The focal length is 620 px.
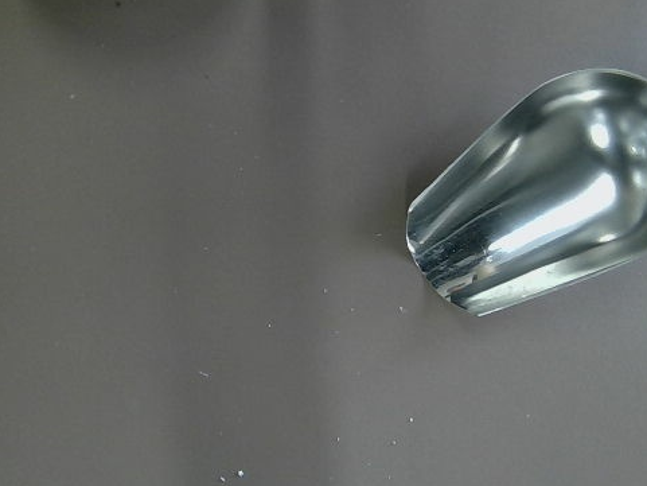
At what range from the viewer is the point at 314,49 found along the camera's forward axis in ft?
1.145

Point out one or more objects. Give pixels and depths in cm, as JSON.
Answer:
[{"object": "shiny metal scoop", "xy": [557, 186], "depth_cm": 30.8}]

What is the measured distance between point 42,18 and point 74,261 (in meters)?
0.140

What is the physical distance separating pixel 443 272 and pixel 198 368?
0.149m

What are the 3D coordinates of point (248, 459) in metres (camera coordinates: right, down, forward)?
(-0.043, 0.124, 0.357)

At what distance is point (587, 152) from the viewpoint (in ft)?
1.001

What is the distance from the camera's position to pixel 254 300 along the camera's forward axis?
355 millimetres

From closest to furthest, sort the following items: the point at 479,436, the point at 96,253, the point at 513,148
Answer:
the point at 513,148
the point at 479,436
the point at 96,253

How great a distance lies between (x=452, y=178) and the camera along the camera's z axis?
31.8 cm

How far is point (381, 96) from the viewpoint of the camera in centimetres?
34.5

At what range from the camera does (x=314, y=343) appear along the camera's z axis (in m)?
0.351

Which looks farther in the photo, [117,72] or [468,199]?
[117,72]

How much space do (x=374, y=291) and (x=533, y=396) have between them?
10.6 centimetres

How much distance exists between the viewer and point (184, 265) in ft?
1.177

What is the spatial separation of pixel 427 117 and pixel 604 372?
0.172m

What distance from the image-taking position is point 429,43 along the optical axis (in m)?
0.342

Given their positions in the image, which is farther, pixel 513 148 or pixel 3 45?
pixel 3 45

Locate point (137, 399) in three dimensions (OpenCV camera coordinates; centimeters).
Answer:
(-10.6, 9.0, 36.3)
